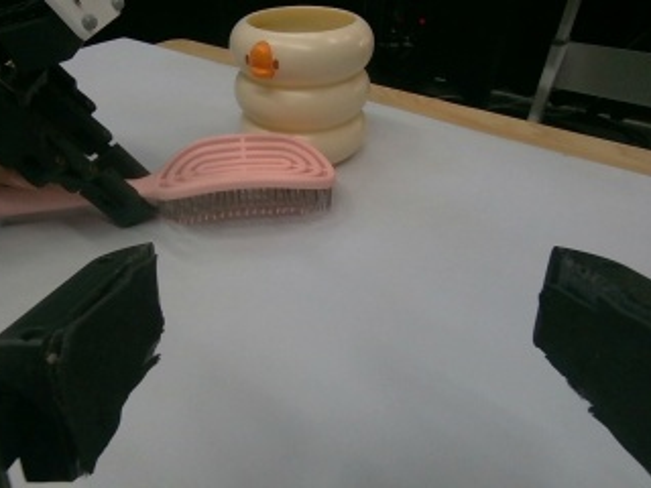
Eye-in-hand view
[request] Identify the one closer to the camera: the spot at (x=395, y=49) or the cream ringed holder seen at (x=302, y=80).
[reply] the cream ringed holder seen at (x=302, y=80)
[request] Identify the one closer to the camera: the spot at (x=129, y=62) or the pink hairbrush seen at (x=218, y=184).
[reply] the pink hairbrush seen at (x=218, y=184)
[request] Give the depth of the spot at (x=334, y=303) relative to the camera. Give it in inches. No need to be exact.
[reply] 9 inches
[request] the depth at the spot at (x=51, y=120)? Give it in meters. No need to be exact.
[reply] 0.26 meters
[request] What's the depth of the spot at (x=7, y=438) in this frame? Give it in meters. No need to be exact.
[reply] 0.06 meters
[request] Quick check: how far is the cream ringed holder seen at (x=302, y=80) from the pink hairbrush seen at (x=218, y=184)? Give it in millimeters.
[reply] 91 millimeters
